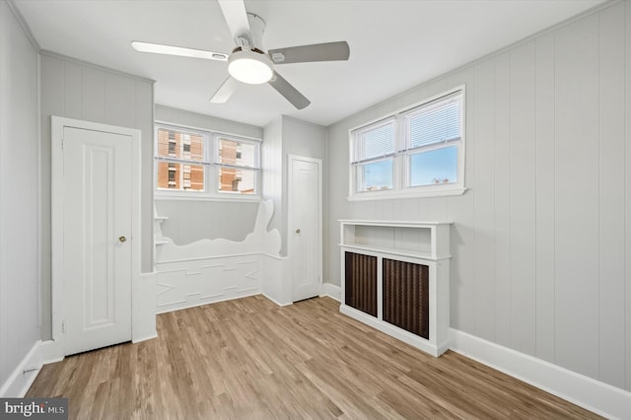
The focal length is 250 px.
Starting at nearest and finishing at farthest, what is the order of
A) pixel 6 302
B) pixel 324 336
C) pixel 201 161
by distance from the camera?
pixel 6 302 → pixel 324 336 → pixel 201 161

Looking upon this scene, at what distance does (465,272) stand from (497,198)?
30.2 inches

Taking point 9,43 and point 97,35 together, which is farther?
point 97,35

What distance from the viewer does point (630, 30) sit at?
1626 mm

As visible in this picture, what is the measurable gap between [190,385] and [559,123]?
11.6ft

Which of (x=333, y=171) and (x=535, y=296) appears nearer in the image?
(x=535, y=296)

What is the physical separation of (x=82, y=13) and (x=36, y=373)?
287 cm

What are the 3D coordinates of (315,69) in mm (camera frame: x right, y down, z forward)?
(-5, -1429, 2521)

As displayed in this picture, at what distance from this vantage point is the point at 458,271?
98.3 inches

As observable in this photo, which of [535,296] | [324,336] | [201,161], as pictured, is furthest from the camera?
[201,161]

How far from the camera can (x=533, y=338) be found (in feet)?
6.61

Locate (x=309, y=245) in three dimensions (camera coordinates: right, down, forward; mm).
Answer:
(-104, 566, 4008)

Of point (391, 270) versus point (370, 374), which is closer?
point (370, 374)

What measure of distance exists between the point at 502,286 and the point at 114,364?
11.6 ft

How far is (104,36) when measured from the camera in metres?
2.06

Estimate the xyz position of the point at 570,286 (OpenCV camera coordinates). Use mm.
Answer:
(1915, 574, 1862)

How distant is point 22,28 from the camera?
1.90 metres

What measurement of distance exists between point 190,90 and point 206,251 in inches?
86.2

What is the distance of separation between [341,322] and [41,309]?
9.73 feet

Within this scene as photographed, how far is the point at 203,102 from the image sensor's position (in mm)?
3303

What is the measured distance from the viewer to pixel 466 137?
246 centimetres

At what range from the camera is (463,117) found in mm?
2475

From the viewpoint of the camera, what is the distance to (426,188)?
9.23 feet
